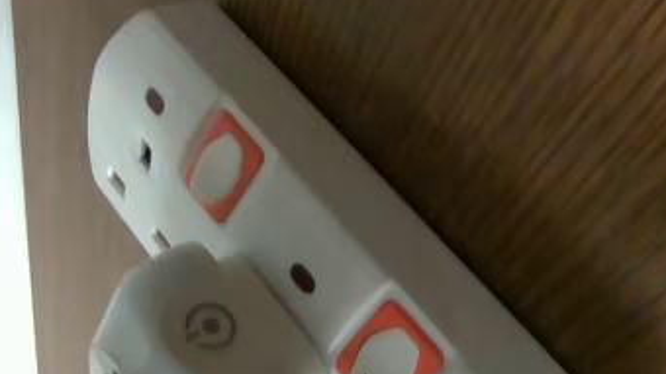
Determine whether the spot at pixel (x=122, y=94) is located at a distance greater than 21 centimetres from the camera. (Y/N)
N
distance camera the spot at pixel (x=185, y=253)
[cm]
Around 13 centimetres
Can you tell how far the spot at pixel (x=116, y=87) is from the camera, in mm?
Around 156 millimetres
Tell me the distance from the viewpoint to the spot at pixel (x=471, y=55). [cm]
Around 11 centimetres
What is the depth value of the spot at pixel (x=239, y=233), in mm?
Around 138 millimetres
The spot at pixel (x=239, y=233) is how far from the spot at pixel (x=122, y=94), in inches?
Around 2 inches
